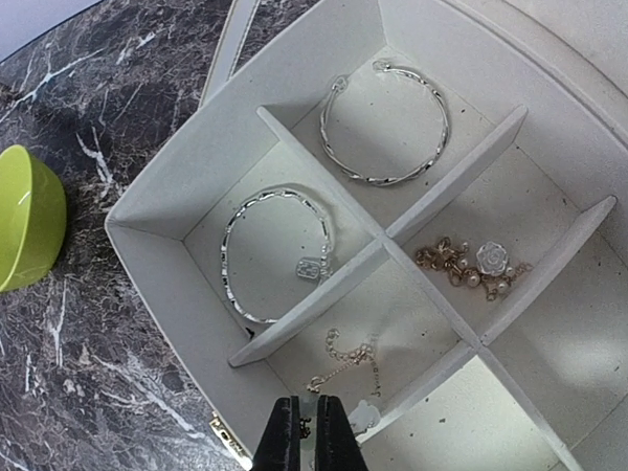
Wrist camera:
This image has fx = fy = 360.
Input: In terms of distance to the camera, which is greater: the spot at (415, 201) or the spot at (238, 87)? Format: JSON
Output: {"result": "spot at (415, 201)"}
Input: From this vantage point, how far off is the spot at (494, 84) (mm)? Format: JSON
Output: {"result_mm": 128}
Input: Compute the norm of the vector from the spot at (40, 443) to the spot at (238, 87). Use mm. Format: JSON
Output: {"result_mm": 339}
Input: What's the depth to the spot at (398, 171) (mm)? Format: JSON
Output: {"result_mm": 166}
